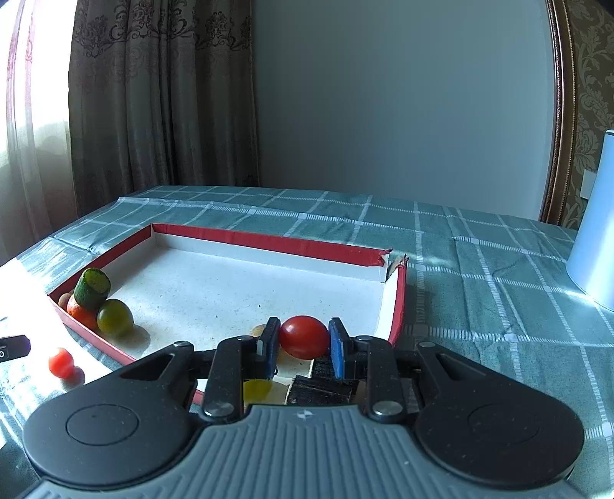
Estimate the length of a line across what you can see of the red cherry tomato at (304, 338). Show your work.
Actual span ≈ 2.0 cm
Edge pixels: (304, 315), (304, 360)
Apparent span = 360 - 315 = 45 px
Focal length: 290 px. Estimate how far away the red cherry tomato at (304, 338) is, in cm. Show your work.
Distance from the camera = focal length · actual span / apparent span = 290 · 2.0 / 45 = 12.9 cm
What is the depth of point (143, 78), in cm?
70.1
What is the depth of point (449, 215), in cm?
47.8
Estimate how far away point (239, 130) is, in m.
1.229
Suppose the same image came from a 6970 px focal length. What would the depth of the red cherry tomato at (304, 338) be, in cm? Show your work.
Distance from the camera = focal length · actual span / apparent span = 6970 · 2.0 / 45 = 309.8 cm
